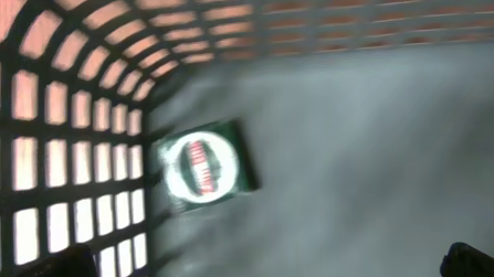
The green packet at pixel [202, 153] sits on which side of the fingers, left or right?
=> left
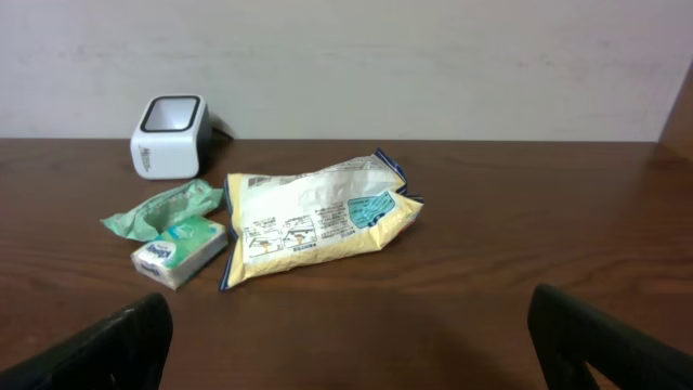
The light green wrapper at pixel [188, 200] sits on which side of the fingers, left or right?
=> left
